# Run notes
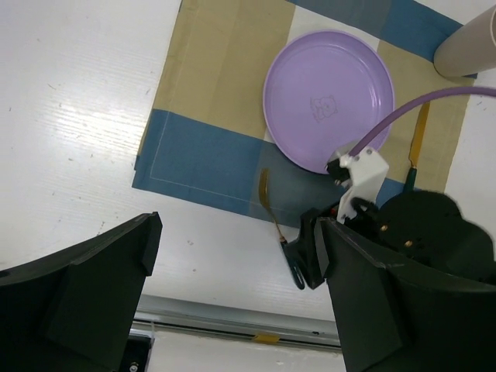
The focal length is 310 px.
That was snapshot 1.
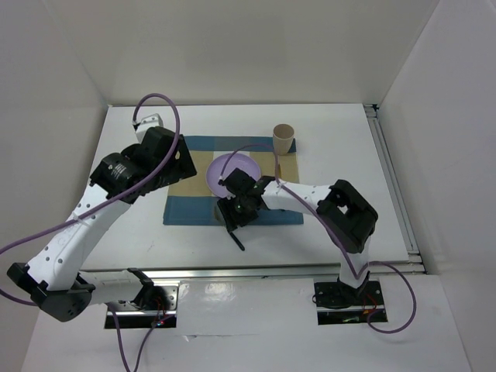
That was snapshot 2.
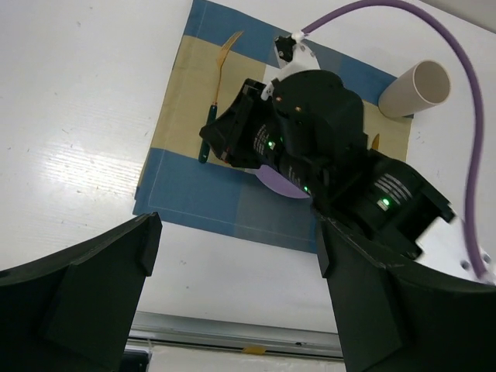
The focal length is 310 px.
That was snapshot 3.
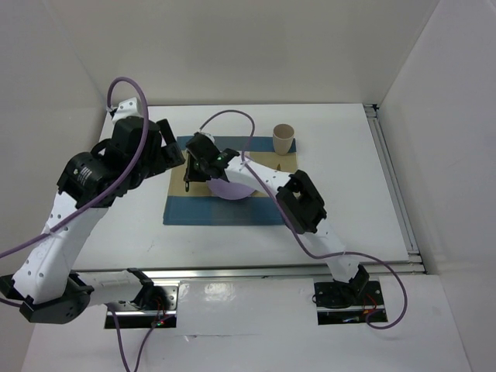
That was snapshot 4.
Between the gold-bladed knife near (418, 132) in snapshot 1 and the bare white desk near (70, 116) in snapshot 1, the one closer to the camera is the bare white desk.
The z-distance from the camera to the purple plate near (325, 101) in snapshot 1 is 0.445m.
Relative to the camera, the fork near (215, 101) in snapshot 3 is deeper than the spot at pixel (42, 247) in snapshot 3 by 0.076m.
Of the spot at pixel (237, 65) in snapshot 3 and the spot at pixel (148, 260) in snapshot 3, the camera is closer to the spot at pixel (148, 260) in snapshot 3.
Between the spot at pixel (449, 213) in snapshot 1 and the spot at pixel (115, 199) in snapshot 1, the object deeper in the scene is the spot at pixel (115, 199) in snapshot 1.
